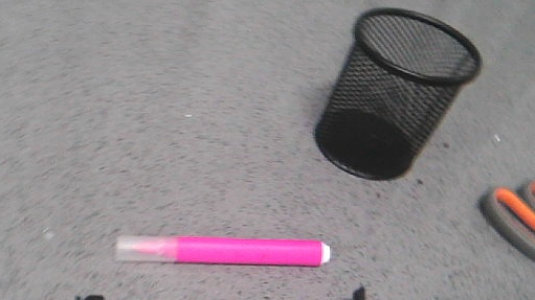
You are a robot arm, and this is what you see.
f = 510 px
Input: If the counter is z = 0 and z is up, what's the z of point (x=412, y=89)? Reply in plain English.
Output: It's 8.7 cm up.
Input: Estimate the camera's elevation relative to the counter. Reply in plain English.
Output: It's 26.4 cm up.
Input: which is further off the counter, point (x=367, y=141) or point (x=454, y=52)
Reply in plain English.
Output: Point (x=454, y=52) is higher.
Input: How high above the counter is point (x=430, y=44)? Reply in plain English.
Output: Its height is 8.4 cm.
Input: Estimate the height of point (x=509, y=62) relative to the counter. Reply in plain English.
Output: Its height is 0.0 cm.
